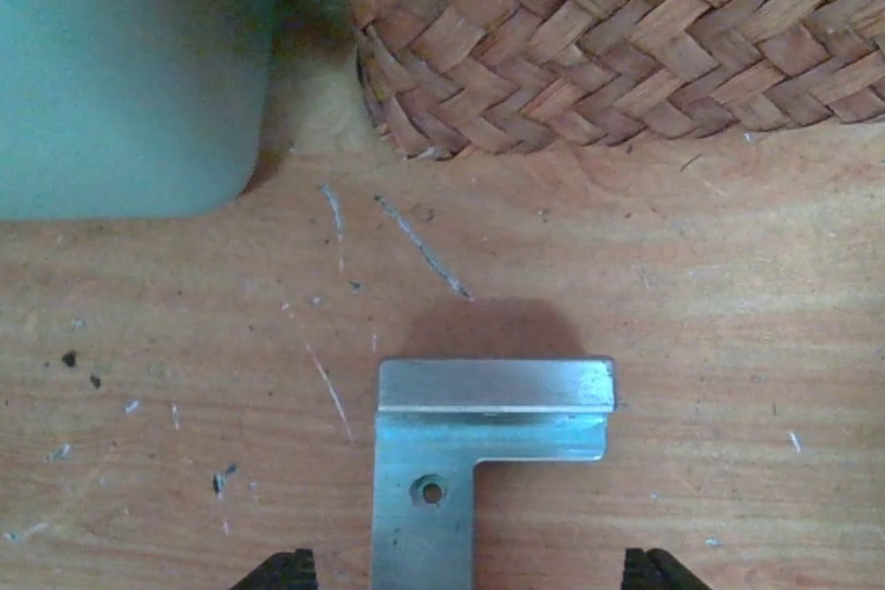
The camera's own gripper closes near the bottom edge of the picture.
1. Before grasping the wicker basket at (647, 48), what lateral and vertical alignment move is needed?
Right: 32 mm, up: 73 mm.
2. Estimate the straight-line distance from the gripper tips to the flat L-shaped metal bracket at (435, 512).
30 mm.
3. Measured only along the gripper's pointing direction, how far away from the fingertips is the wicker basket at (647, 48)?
54 mm.
